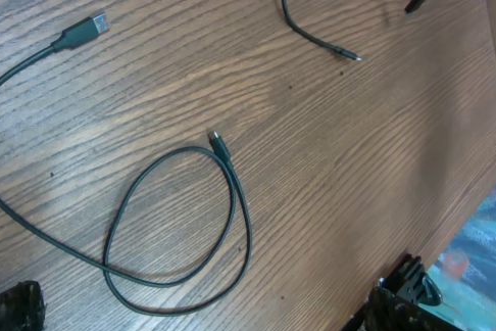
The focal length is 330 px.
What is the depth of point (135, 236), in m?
0.290
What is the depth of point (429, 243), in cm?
53.3
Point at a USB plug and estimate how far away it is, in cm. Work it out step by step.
Location: (83, 32)
Edge pixels: (53, 47), (107, 20)
Span in the image = sqrt((107 - 53)^2 + (47 - 20)^2) = 60 px
Actual span: about 4.7 cm
Depth = focal length * actual span / span in the image = 330 * 4.7 / 60 = 25.9 cm
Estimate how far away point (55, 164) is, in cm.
25.5
